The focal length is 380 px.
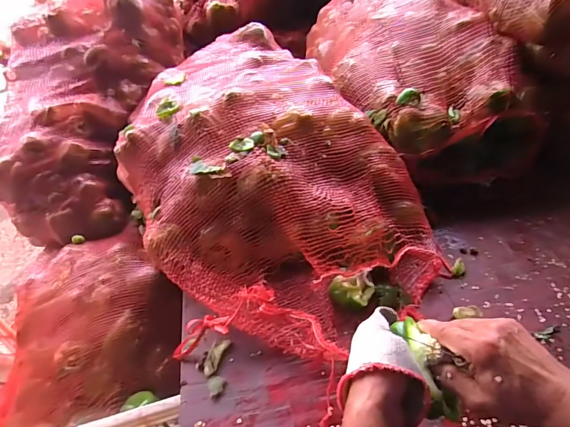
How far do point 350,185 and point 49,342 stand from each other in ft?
2.072

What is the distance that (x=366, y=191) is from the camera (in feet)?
2.067

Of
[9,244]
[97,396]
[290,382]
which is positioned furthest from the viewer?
[9,244]

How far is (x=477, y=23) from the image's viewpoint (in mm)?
777

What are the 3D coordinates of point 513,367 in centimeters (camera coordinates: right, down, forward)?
(20.1, 13.6, 34.2)

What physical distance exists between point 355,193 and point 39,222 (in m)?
0.681

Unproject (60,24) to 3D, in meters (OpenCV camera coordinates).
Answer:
(-0.509, -0.429, 0.862)

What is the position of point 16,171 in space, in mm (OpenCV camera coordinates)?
(-558, -87, 788)

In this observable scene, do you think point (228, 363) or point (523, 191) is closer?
point (228, 363)

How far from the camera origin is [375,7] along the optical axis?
0.900m

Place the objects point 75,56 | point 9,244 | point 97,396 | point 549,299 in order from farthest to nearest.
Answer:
point 9,244
point 75,56
point 97,396
point 549,299

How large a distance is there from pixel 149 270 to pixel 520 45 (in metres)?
0.849

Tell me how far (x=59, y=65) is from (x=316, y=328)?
2.800 ft

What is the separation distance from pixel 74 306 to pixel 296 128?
0.534 m

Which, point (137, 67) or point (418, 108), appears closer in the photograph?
point (418, 108)

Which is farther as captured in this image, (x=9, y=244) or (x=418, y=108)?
(x=9, y=244)

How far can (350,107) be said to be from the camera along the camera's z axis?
69.0 centimetres

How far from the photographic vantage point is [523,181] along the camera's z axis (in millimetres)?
853

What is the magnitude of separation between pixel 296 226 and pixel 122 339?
15.85 inches

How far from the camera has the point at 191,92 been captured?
0.736 m

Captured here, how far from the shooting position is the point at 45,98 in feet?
2.800

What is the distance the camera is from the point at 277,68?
30.15 inches

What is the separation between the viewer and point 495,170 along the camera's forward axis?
0.846m
